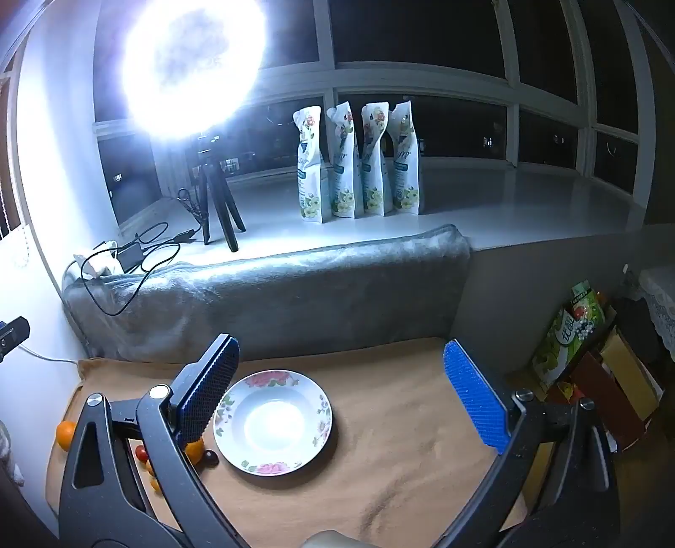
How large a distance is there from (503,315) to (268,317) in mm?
453

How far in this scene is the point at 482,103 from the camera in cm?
89.9

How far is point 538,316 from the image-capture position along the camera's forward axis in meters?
0.472

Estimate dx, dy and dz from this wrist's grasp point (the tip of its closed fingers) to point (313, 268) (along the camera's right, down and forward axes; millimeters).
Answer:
(-34, -35, 226)

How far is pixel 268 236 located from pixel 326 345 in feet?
0.729

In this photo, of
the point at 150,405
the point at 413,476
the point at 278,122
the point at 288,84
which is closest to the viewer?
the point at 150,405

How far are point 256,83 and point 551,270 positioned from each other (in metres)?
1.135

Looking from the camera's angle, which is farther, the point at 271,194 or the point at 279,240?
the point at 271,194

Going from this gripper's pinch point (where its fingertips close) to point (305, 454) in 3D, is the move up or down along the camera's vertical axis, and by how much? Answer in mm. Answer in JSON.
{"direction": "down", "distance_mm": 206}

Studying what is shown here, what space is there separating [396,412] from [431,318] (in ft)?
0.549

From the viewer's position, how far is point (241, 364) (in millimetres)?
419

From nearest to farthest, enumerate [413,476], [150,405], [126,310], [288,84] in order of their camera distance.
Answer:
1. [150,405]
2. [413,476]
3. [126,310]
4. [288,84]

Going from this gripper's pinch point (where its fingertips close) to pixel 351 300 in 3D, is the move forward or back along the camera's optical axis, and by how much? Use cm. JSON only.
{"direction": "forward", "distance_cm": 25.0}

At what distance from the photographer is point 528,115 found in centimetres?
89.9

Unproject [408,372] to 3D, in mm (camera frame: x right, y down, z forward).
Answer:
(114, 171, 388)

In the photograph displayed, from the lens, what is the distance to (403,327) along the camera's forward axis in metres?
0.420

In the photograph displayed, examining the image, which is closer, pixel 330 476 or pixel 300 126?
pixel 330 476

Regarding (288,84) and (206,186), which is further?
(288,84)

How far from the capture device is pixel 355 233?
1.467 feet

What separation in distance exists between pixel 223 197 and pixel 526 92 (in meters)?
1.422

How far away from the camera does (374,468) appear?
261mm

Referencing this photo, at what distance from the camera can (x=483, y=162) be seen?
3.368ft

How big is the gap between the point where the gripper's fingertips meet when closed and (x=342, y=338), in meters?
0.300

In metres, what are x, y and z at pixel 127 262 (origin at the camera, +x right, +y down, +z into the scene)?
(-0.430, -0.008, 0.403)

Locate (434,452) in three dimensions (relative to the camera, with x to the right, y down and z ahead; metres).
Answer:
(0.130, 0.250, 0.268)

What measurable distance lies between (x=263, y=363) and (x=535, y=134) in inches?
61.53

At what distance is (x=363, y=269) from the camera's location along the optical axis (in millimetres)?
356
